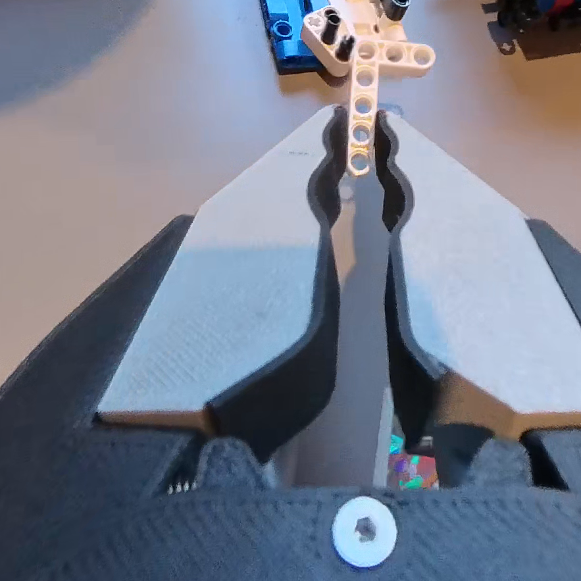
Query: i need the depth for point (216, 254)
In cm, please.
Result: approximately 9.1 cm
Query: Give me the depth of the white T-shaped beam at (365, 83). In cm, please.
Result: approximately 13.9 cm
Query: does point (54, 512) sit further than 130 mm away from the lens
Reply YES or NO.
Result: NO
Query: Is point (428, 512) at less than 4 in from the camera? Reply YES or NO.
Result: YES
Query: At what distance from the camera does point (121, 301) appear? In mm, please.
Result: approximately 85 mm
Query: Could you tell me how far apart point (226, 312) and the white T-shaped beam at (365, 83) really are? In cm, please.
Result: approximately 8.9 cm
